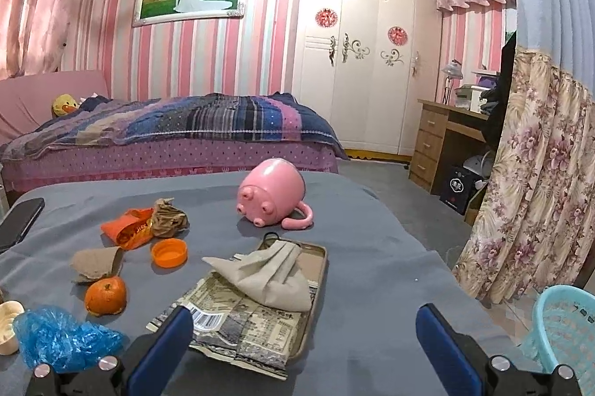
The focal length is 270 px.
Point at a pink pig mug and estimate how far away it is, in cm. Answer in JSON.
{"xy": [273, 197], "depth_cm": 32.5}
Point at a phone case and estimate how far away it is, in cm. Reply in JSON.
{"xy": [318, 278], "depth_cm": 25.8}
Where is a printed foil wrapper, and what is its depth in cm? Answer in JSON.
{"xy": [240, 326], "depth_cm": 17.1}
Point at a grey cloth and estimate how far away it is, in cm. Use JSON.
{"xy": [275, 276], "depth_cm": 20.8}
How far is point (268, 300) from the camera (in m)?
0.192
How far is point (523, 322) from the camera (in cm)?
81.6
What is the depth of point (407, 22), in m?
2.063
